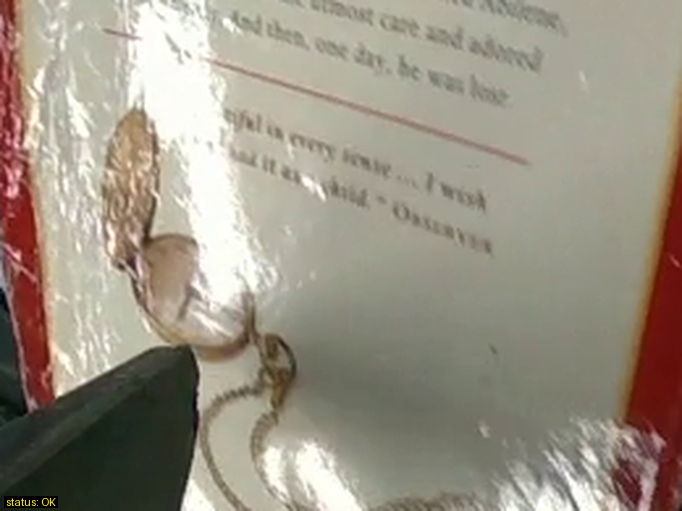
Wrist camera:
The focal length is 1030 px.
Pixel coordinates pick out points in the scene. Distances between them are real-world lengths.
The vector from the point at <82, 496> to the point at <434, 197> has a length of 2 inches.
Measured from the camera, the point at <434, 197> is 5 inches away.
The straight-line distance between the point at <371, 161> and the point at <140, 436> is 2 inches.
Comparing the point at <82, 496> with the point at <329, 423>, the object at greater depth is the point at <329, 423>.
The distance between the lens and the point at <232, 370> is 6 inches.
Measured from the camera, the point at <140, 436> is 5 inches away.
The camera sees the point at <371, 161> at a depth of 5 inches.
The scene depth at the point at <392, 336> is 5 inches.
